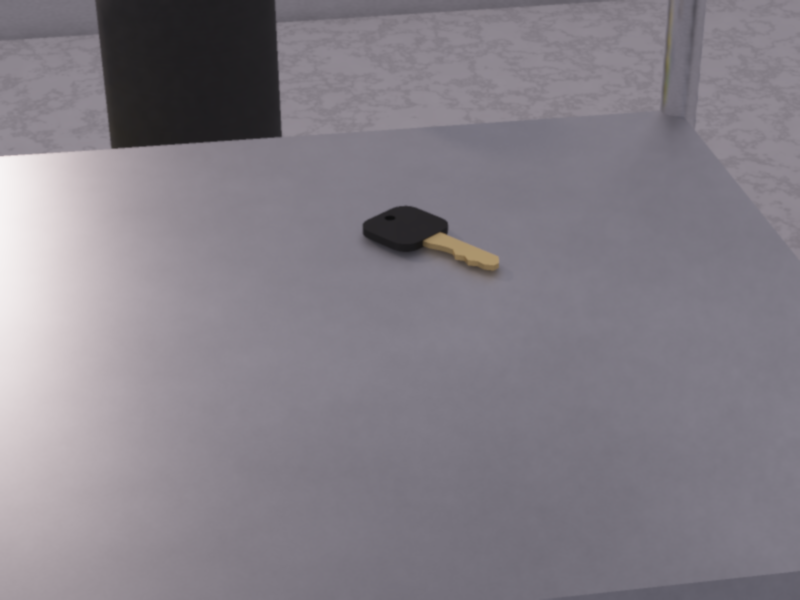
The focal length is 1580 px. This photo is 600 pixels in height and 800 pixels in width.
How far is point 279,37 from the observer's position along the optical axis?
3673mm

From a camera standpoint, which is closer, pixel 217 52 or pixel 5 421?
pixel 5 421

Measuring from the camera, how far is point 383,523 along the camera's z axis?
1.347ft

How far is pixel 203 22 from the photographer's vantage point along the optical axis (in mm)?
744

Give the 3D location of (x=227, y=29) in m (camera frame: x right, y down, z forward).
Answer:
(-0.082, -0.128, 0.751)

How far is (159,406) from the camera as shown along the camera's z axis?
18.11 inches

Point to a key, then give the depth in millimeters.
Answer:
(421, 234), 548 millimeters

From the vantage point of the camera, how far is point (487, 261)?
1.742 feet

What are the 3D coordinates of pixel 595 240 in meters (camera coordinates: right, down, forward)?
(0.068, -0.021, 0.549)

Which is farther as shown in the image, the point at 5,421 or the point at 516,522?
the point at 5,421

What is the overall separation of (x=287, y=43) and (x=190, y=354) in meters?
3.22

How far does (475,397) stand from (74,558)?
0.417ft

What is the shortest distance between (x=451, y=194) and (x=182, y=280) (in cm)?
11.2

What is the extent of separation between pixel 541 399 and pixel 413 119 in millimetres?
2807

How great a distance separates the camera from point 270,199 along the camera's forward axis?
580 millimetres

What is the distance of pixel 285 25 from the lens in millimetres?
3745

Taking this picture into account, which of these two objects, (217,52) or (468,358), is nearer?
(468,358)

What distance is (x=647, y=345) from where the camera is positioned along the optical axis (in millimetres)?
487
